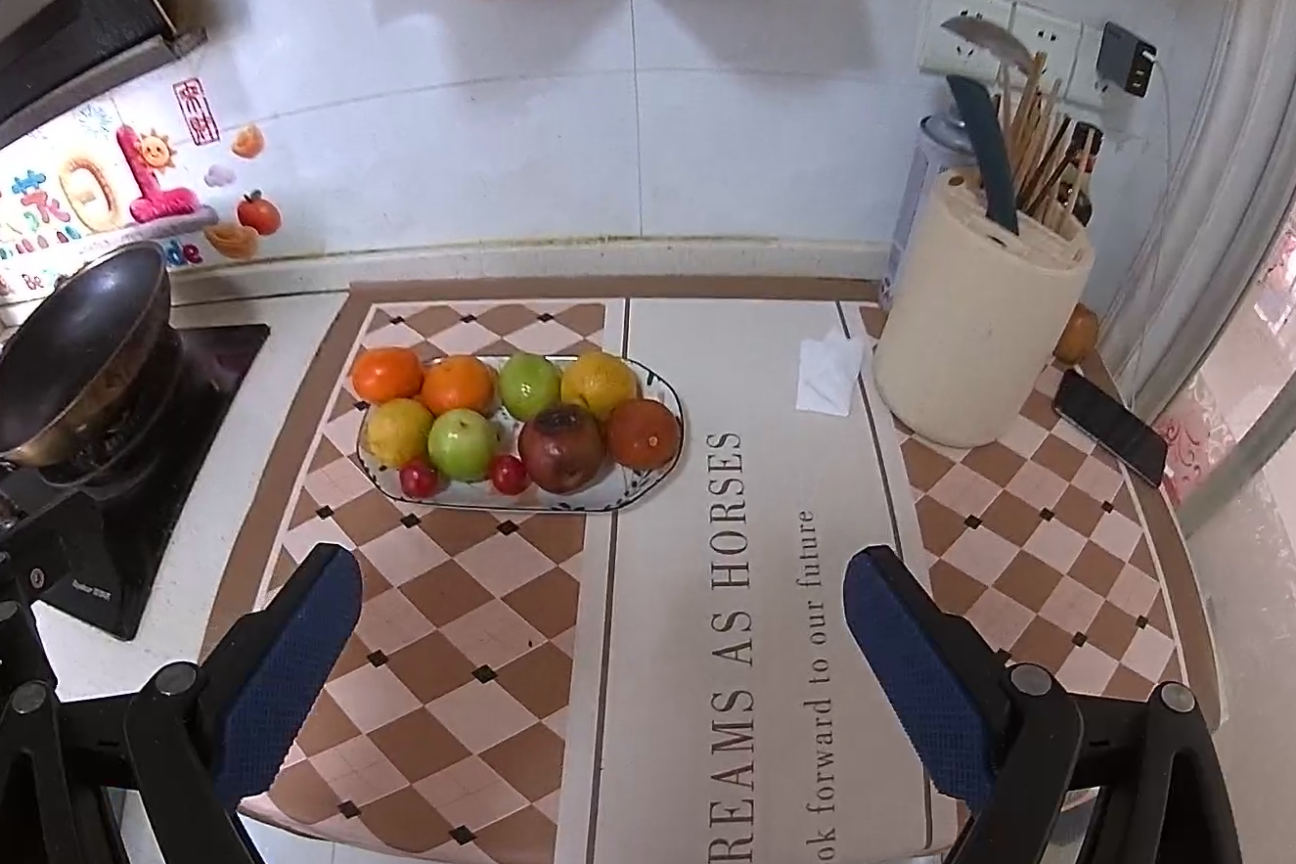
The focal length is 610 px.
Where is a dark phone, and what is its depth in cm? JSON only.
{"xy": [1110, 425], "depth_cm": 45.9}
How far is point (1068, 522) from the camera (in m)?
0.411
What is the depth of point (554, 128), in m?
0.540
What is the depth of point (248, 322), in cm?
66.5
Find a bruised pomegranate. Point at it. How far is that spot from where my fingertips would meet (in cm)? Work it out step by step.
Where the fingertips would meet: at (605, 546), depth ≈ 12.9 cm
Bruised pomegranate: at (559, 449), depth ≈ 43.3 cm
Forward = object depth − fingertip depth = 43.3 − 12.9 = 30.4 cm
Right of the fingertips ≈ -3.0 cm
Down from the fingertips ≈ 1.4 cm
Straight-line distance = √(forward² + right² + down²) = √(30.4² + (-3.0)² + 1.4²) = 30.6 cm
